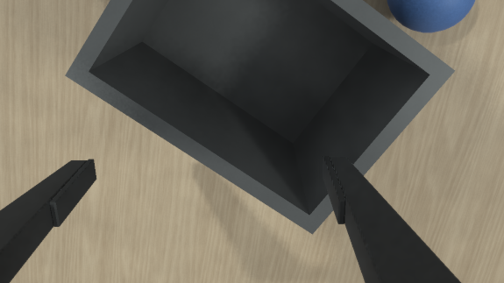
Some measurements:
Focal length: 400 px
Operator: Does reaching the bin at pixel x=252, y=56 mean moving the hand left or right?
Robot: right
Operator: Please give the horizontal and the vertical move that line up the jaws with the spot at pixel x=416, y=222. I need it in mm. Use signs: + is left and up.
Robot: -118, -75
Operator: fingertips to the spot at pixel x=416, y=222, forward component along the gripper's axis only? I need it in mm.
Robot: 77
